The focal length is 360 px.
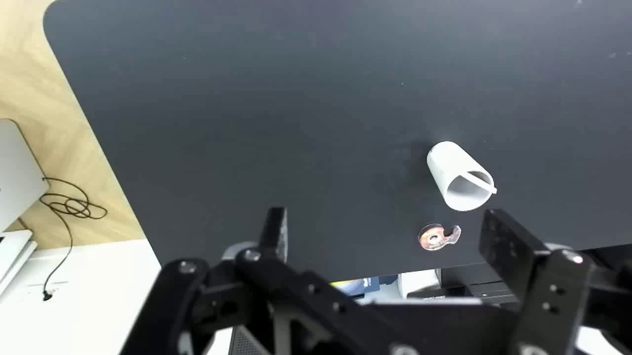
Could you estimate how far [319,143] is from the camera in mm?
713

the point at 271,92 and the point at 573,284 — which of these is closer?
the point at 573,284

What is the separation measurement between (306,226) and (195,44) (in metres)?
0.44

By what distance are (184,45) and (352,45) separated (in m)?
0.28

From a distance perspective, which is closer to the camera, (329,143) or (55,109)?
(329,143)

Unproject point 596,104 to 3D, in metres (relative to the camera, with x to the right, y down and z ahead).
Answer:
(0.534, -0.143, 0.694)

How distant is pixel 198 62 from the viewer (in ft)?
2.05

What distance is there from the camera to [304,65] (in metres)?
0.63

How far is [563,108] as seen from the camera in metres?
0.69

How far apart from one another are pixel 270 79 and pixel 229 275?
1.875 ft

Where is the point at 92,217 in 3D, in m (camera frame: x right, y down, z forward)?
(-1.088, 0.186, 1.752)

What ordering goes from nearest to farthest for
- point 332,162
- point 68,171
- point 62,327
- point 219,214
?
point 332,162, point 219,214, point 62,327, point 68,171

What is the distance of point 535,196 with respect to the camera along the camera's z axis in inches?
31.56

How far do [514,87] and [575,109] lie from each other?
0.14 meters

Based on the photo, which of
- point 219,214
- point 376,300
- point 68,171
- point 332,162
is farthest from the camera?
point 68,171

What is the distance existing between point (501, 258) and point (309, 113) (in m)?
0.56

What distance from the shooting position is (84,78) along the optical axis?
0.63 meters

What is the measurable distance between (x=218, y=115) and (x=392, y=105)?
32.5cm

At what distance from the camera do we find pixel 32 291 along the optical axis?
160.9 cm

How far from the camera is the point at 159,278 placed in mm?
103

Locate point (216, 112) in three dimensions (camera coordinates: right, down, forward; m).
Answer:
(-0.187, -0.124, 0.672)

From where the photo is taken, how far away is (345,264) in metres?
0.89

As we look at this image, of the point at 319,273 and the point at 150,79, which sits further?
the point at 319,273
